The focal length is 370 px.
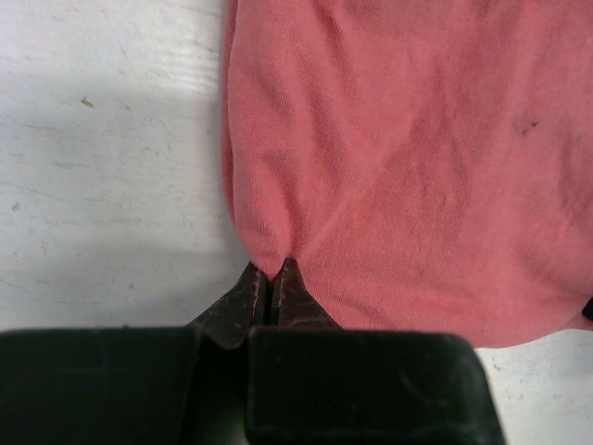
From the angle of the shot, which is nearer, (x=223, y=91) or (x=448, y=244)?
(x=223, y=91)

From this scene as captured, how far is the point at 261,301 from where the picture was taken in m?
0.098

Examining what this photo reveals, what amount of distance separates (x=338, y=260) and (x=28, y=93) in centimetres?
12.5

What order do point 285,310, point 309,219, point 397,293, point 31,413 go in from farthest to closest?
point 397,293 > point 309,219 > point 285,310 > point 31,413

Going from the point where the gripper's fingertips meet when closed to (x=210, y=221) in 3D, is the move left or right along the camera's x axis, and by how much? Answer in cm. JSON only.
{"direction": "left", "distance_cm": 2.5}

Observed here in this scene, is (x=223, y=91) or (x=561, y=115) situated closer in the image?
(x=223, y=91)

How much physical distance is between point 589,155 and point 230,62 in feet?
0.569

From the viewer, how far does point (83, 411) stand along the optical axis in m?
0.030

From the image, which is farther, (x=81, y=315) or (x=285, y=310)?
(x=81, y=315)

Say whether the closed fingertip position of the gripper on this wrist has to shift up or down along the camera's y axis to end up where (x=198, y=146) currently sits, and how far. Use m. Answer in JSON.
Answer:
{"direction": "up", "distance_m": 0.045}

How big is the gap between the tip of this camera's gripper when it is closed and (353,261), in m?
0.033

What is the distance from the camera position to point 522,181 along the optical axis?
17.0 centimetres

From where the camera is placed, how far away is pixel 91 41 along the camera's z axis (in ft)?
0.377

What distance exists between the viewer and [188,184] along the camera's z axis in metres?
0.134

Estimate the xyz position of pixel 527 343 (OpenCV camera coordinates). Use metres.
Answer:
(0.137, 0.067, 0.207)

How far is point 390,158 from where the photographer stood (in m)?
0.150

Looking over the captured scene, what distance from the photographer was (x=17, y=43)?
4.33 inches

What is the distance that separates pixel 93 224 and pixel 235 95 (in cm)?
6.8

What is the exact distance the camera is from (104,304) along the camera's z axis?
137 millimetres

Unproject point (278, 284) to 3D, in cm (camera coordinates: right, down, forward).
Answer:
(-0.3, 1.8, 11.2)

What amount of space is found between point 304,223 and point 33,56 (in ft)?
0.343

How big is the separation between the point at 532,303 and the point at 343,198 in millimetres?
124

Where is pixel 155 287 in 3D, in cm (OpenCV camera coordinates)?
(-5.2, 2.4, 14.1)

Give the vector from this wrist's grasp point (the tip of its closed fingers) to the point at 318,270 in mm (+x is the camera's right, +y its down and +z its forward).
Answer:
(17, 2, 3)

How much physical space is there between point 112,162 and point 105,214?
19 millimetres

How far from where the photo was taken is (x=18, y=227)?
12.3 centimetres

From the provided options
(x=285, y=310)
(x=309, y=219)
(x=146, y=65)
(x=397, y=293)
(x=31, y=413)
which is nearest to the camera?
(x=31, y=413)
